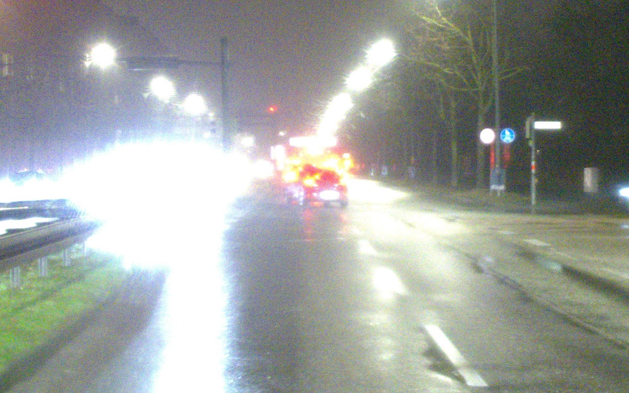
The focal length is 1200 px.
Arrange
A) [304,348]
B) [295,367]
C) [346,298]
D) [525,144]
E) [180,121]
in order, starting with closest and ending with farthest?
1. [295,367]
2. [304,348]
3. [346,298]
4. [180,121]
5. [525,144]

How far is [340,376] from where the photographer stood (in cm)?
892

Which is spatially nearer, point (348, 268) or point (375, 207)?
point (348, 268)

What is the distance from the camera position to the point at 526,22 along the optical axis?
57924 millimetres

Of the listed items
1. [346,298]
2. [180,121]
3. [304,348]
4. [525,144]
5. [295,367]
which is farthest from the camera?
[525,144]

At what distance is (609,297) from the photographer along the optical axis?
1399 centimetres

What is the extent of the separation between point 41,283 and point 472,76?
136 ft

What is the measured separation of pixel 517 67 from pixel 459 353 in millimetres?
47406

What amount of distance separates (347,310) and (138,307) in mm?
2357

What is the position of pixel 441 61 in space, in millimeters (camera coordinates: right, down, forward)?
(6080, -6406, 57245)

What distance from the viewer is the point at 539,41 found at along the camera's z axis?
53.1m

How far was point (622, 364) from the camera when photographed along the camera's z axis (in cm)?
959

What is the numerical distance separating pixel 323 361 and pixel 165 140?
33.0 m

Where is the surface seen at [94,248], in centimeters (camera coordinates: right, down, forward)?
(-299, 71, 1626)

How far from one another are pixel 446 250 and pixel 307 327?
994 cm

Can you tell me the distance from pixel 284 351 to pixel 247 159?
106 ft

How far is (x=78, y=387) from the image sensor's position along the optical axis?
8.47m

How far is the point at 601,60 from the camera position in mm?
72063

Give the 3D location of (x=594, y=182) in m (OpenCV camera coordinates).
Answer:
(14.40, -0.69, 61.54)

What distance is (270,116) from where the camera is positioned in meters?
42.2

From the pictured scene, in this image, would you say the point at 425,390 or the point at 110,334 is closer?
the point at 425,390

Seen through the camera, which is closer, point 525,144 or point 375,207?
point 375,207

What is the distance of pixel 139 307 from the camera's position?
1295 cm
